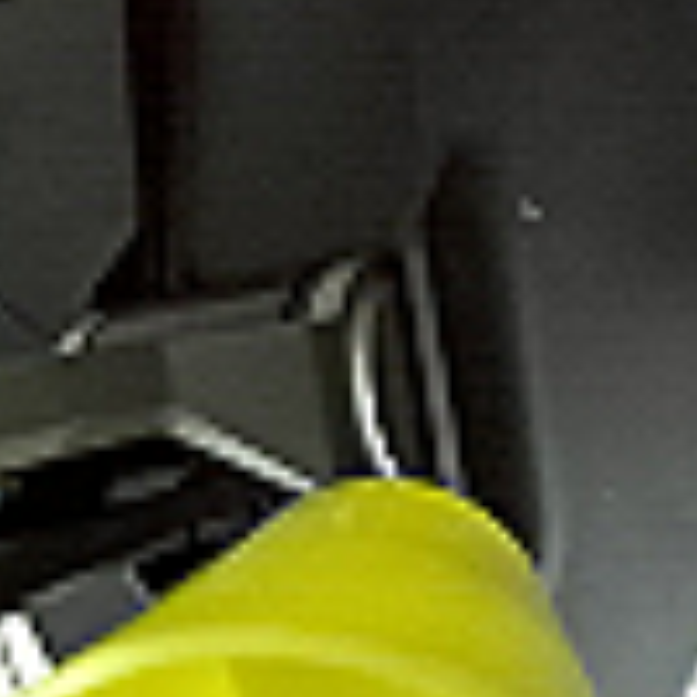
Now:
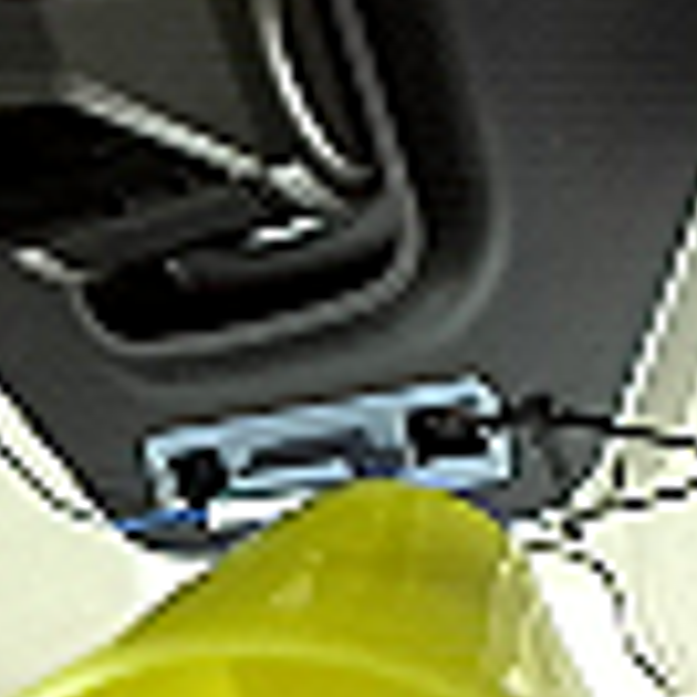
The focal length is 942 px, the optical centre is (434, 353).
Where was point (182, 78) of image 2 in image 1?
[276, 414]
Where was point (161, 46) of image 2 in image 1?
[263, 382]
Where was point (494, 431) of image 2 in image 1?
out of view
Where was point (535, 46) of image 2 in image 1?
[603, 405]
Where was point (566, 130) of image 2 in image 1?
[624, 487]
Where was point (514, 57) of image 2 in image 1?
[582, 411]
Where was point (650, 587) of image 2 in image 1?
out of view
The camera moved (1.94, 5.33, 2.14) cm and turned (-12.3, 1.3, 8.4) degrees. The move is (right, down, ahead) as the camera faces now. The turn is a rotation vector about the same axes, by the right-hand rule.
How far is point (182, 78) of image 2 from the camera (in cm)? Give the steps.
Match in image 1: (276, 414)
Lens distortion: small
Without the rotation = (276, 414) rotated by (12.3, -1.3, -8.4) degrees = (249, 236)
Parallax in y = 236 - 78 = 158 px
Pixels from centre = 236 - 353 = -117 px
Depth = (focal length * move down - pixels from centre * move ahead) / parallax = (942 * 5.33 - (-117) * 2.14) / 158 = (5020.86 - (-250.38)) / 158 = 5271.24 / 158 = 33.4 cm
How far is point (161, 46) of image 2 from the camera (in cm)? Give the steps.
Match in image 1: (263, 382)
Lens distortion: small
Without the rotation = (263, 382) rotated by (12.3, -1.3, -8.4) degrees = (229, 205)
Parallax in y = 205 - 46 = 159 px
Pixels from centre = 205 - 353 = -148 px
Depth = (focal length * move down - pixels from centre * move ahead) / parallax = (942 * 5.33 - (-148) * 2.14) / 159 = (5020.86 - (-316.72)) / 159 = 5337.58 / 159 = 33.6 cm
